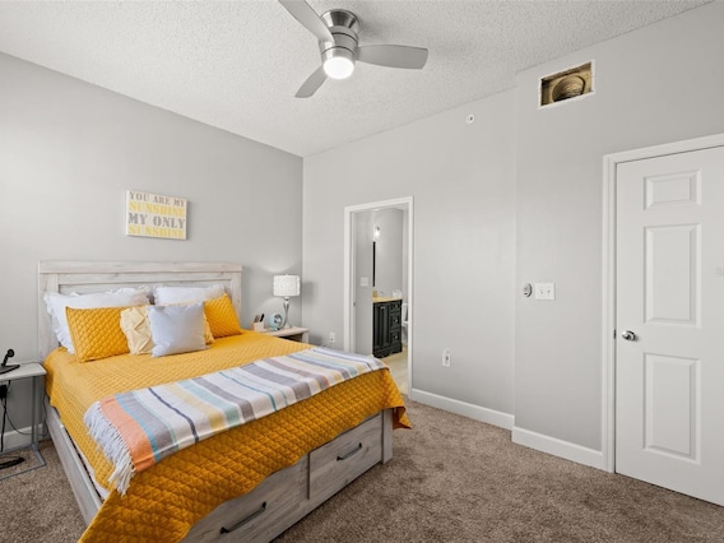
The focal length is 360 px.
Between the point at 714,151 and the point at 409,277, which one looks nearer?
the point at 714,151

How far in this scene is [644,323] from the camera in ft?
7.36

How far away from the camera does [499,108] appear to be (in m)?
3.02

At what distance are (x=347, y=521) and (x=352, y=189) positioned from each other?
3.20m

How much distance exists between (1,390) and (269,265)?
247 centimetres

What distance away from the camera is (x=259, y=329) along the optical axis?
12.7 ft

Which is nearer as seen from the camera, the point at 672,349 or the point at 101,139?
the point at 672,349

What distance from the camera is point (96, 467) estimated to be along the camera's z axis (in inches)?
53.1

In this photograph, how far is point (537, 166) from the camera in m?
2.66

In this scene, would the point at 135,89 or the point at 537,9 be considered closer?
the point at 537,9

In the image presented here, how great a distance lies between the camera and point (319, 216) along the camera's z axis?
4464mm

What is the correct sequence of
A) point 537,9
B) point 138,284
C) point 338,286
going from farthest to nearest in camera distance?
point 338,286, point 138,284, point 537,9

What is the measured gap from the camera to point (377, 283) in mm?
5974

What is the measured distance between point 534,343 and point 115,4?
3431 millimetres

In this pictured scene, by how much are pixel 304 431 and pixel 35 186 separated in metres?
2.64

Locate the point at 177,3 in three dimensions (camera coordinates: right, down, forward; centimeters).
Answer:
(-104, -151, 197)

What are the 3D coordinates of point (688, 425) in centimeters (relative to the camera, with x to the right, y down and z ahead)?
(188, 88, 209)

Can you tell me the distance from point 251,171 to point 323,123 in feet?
3.35

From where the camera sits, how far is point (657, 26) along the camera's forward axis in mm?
2209

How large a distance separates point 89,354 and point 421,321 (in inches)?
105

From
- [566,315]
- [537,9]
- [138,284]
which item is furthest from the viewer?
[138,284]

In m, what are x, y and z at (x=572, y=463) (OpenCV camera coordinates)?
(1.41, 1.28, 2.42)

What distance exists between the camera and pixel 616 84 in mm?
2337
